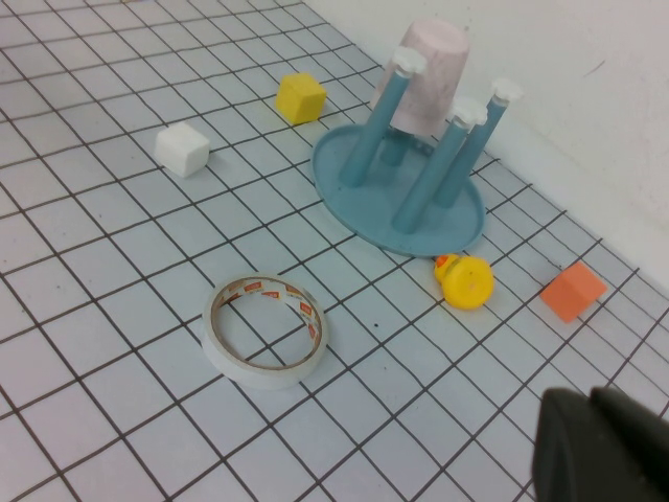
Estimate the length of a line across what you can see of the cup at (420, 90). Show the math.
Real size ≈ 10.1 cm
Endpoints: (407, 131), (443, 21)
Apparent size = √((443 - 407)² + (131 - 21)²) = 116 px
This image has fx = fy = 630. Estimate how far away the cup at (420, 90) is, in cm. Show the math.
Depth = focal length × real size / apparent size = 630 × 10.1 / 116 = 54.9 cm
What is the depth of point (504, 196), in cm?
69.6
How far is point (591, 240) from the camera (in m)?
0.696
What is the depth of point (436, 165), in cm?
55.2
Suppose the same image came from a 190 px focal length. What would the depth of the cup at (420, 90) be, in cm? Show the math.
Depth = focal length × real size / apparent size = 190 × 10.1 / 116 = 16.5 cm
